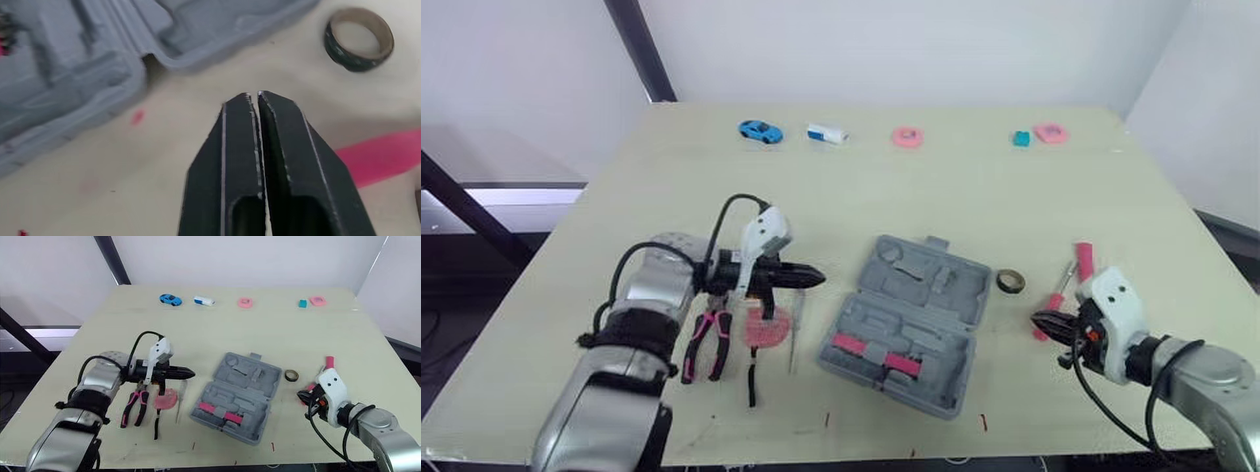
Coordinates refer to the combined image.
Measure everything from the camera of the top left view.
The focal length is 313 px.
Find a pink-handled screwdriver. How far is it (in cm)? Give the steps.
Pixel: (390, 151)
Edge pixels: (405, 131), (416, 165)
Size in pixels = sqrt((416 - 405)^2 + (165 - 131)^2) = 36 px
True size ≈ 1.8 cm
Distance from the camera = focal length * true size / size in pixels = 313 * 1.8 / 36 = 15.6 cm
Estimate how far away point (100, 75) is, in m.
0.19
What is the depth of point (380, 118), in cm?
18.3
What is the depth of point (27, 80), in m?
0.18
